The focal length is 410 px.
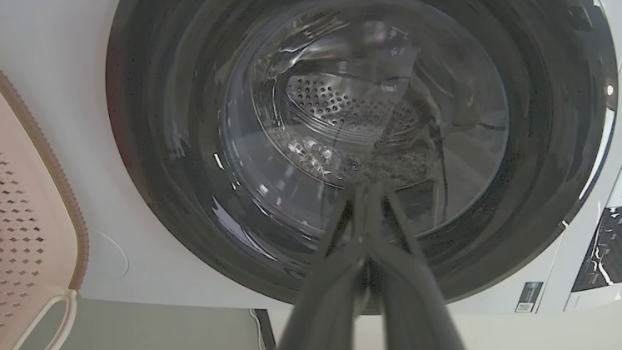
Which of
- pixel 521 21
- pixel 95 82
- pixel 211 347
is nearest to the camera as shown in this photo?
pixel 521 21

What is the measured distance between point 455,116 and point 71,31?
42.1 cm

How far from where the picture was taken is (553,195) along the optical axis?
0.432 m

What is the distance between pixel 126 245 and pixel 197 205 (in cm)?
19.2

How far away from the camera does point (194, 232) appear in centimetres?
55.0

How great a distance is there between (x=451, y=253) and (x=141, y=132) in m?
0.389

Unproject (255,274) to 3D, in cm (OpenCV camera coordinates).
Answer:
(-7.1, 13.3, 57.5)

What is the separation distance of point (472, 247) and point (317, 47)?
0.997ft

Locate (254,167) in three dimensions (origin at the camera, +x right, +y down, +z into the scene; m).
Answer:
(-0.068, -0.011, 0.537)

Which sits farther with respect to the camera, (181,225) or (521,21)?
(181,225)

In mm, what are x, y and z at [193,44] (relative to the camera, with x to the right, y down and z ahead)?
(-114, -130, 426)

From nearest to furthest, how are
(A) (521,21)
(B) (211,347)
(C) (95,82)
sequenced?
1. (A) (521,21)
2. (C) (95,82)
3. (B) (211,347)

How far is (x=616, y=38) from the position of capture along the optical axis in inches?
15.00

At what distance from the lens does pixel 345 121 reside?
0.506 m

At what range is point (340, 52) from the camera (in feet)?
1.498

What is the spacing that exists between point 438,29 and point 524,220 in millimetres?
242

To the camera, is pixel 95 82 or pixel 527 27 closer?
pixel 527 27

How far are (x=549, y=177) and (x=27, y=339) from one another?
60.7cm

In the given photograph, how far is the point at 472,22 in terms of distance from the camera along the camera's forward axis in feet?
1.245

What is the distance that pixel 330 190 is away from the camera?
0.559m

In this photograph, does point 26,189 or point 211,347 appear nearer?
point 26,189

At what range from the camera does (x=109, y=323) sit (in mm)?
871

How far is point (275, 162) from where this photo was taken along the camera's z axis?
54.2 centimetres
